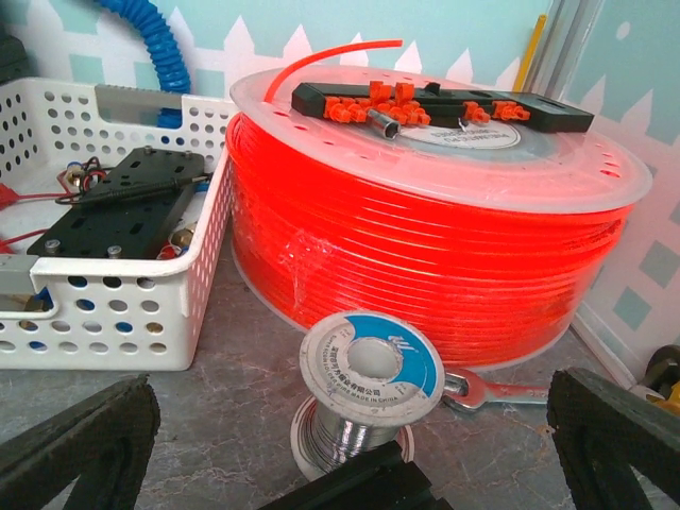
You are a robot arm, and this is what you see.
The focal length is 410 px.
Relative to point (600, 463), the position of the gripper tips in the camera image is higher.
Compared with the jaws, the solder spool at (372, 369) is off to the right.
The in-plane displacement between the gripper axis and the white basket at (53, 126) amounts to 282mm to the left and 3mm up.
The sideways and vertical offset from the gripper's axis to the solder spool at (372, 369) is 13mm to the right and 55mm down.
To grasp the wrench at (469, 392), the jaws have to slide right.
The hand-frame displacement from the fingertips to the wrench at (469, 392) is 75mm to the right, 110mm down and 110mm forward.
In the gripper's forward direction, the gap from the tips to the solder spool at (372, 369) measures 69mm.
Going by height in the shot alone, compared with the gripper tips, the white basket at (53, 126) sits higher.
